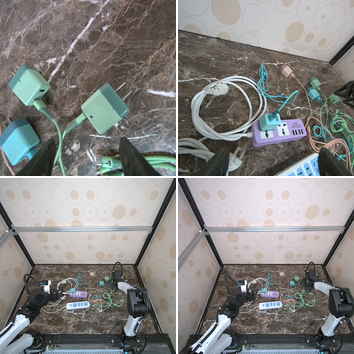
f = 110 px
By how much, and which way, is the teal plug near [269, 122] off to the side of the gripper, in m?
left by 0.004 m

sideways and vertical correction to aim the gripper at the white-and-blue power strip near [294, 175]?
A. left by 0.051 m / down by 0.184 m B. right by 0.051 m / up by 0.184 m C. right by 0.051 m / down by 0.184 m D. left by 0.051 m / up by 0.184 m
C. right by 0.051 m / down by 0.184 m

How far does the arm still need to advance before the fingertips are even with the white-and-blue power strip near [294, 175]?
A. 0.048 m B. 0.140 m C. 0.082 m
C. 0.082 m

